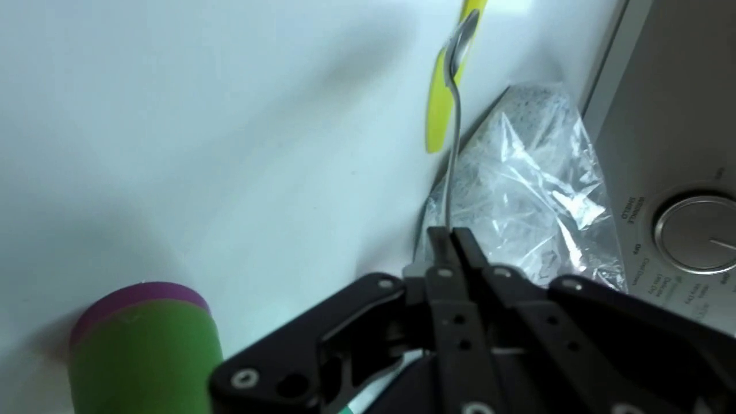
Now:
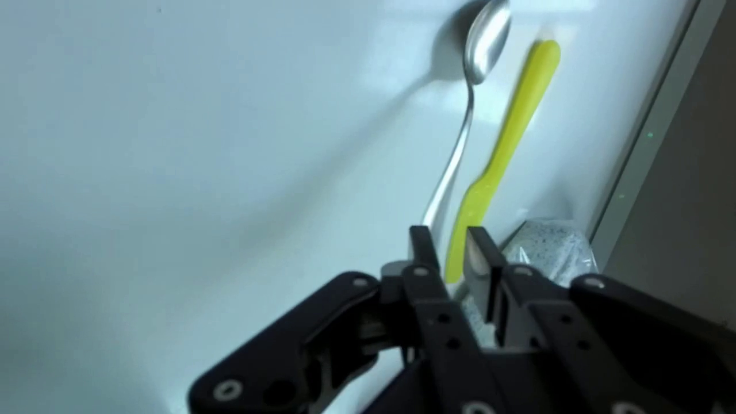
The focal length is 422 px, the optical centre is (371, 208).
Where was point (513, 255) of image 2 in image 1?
[495, 121]
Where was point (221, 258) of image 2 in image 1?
[200, 128]
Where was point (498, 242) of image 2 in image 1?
[480, 111]
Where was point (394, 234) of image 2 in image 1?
[366, 102]
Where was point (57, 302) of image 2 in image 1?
[68, 167]
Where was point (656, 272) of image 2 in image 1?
[652, 127]
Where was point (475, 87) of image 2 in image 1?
out of view
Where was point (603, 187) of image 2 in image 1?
[597, 47]
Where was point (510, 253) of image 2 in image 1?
[492, 119]
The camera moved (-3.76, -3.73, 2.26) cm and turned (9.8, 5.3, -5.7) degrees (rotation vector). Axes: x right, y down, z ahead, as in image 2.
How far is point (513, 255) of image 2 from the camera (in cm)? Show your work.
Match in image 1: (495, 121)
Lens distortion: small
Corrected for the turn = (495, 121) rotated by (-9.8, -5.3, 5.7) degrees = (456, 206)
Shift in x = 456 − 513 = -57 px
Pixels from centre = 456 − 371 = 85 px
Depth = (focal length × move right − pixels from centre × move ahead) / shift = (422 × (-3.76) − 85 × 2.26) / (-57) = (-1586.72 − 192.1) / (-57) = -1778.82 / (-57) = 31.2 cm
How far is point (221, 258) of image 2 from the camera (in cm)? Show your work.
Match in image 1: (200, 128)
Lens distortion: small
Corrected for the turn = (200, 128) rotated by (-9.8, -5.3, 5.7) degrees = (162, 180)
Shift in y = 180 − 258 = -78 px
Pixels from centre = 180 − 208 = -28 px
Depth = (focal length × move down − pixels from centre × move ahead) / shift = (422 × (-3.73) − (-28) × 2.26) / (-78) = (-1574.06 − (-63.28)) / (-78) = -1510.78 / (-78) = 19.4 cm
